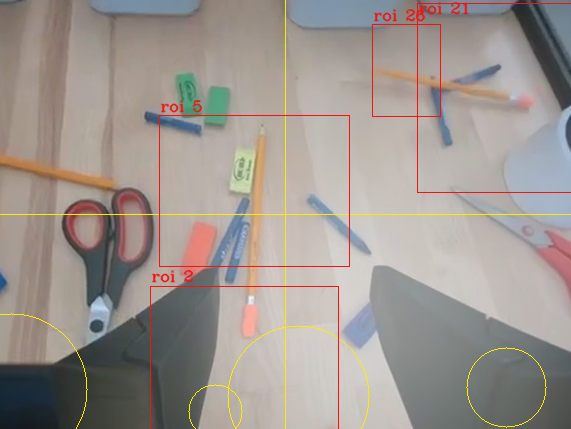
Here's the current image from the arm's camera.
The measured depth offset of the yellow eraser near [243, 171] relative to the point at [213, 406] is 3.0 inches.
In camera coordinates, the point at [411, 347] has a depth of 3.4 inches.
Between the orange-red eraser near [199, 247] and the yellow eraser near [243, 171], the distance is 3.3 inches.
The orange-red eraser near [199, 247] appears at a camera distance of 13.1 inches.
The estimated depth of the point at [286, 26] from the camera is 17.9 inches.
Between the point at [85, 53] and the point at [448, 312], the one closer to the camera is the point at [448, 312].
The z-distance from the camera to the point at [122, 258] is 12.5 inches.
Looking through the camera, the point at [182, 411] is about 2.8 inches away.
